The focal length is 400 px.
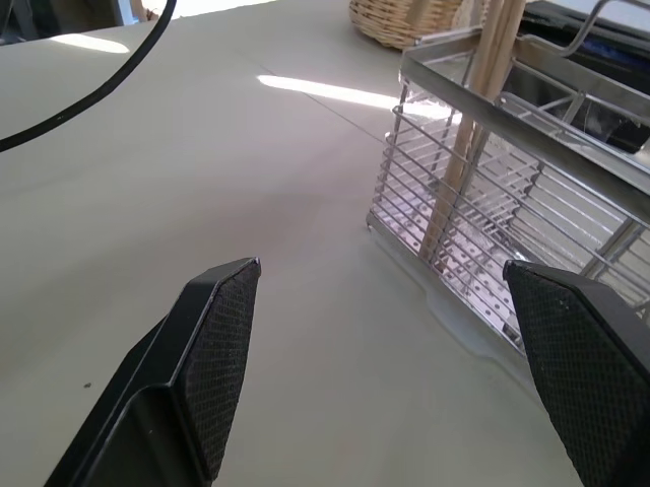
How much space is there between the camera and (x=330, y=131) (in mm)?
418

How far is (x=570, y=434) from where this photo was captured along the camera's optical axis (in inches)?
2.84

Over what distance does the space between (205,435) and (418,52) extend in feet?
0.762

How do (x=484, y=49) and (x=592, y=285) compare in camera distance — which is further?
(x=484, y=49)

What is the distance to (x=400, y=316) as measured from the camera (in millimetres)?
265

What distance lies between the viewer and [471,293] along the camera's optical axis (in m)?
0.260

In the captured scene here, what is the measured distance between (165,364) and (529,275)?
0.253 ft

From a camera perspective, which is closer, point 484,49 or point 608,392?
point 608,392

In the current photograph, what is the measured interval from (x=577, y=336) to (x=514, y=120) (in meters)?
0.134

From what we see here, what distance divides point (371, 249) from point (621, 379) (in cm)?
24.4

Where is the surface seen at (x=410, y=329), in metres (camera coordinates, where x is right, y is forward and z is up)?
(0.059, 0.258, -0.055)

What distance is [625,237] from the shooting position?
170mm

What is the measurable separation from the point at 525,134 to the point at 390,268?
0.142 m

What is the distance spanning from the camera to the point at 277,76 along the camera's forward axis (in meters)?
0.491

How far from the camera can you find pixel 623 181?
0.498 ft

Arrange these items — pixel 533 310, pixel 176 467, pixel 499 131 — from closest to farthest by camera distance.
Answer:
pixel 176 467, pixel 533 310, pixel 499 131

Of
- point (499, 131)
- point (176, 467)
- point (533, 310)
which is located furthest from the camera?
point (499, 131)

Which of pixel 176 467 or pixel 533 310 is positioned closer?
pixel 176 467

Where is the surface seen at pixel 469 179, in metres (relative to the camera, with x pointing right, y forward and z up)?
(0.083, 0.222, 0.036)

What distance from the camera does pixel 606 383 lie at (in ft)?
0.207

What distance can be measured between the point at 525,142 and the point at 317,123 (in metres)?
0.282

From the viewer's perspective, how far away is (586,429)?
0.068 metres

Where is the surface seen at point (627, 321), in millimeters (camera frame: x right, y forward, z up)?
(51, 65, -13)
